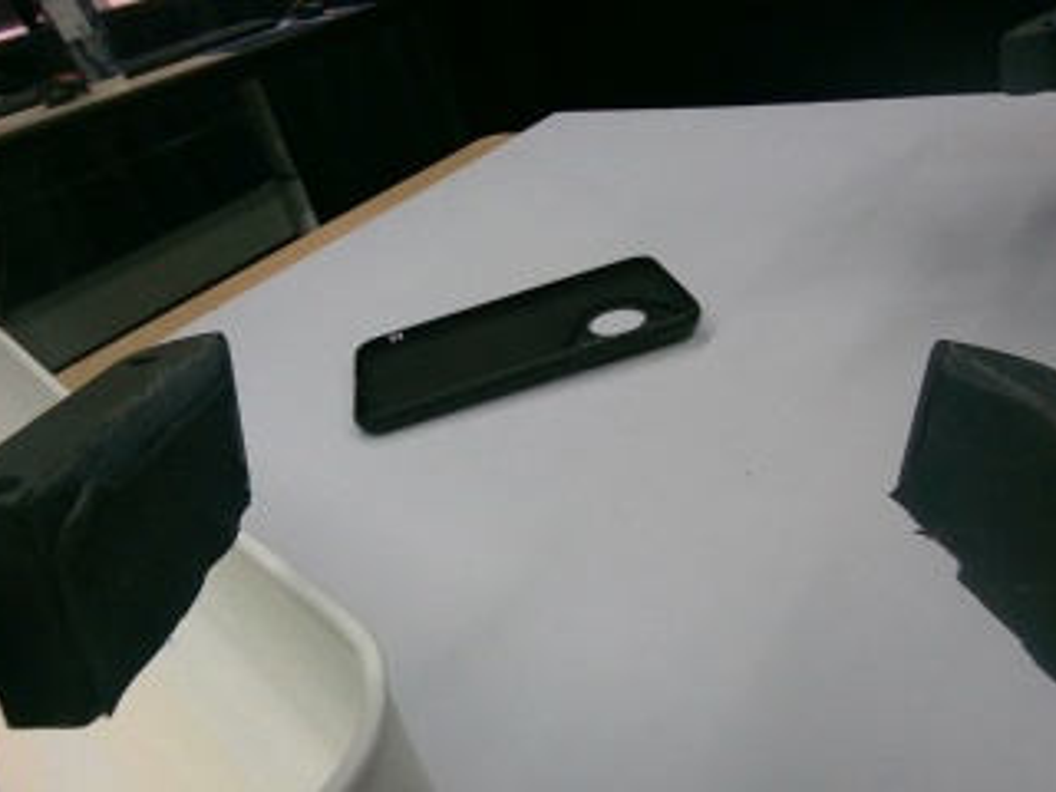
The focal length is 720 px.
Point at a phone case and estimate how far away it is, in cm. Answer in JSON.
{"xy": [615, 311], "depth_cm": 36.6}
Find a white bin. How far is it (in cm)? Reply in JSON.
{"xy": [255, 711], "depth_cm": 20.6}
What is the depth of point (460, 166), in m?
0.69
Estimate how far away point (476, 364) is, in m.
0.35
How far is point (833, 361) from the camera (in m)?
0.30
